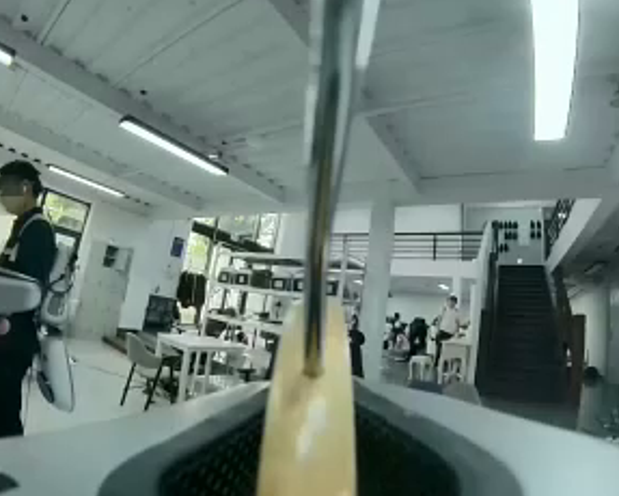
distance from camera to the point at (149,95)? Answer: About 258.0 cm.
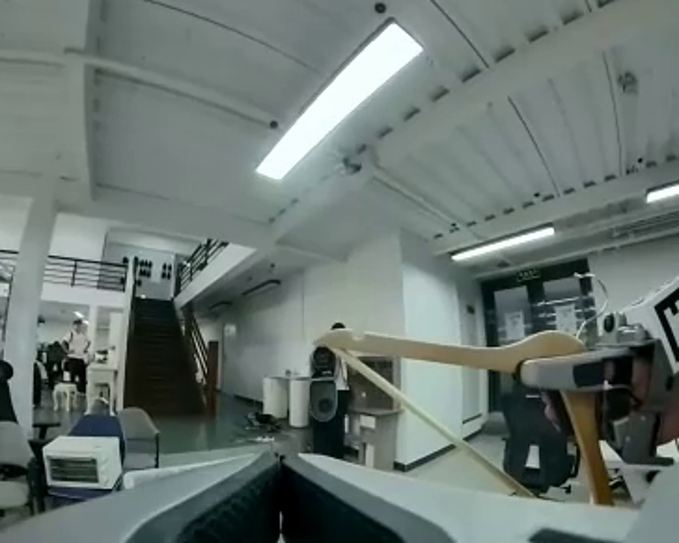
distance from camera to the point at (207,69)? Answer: About 139.2 cm.
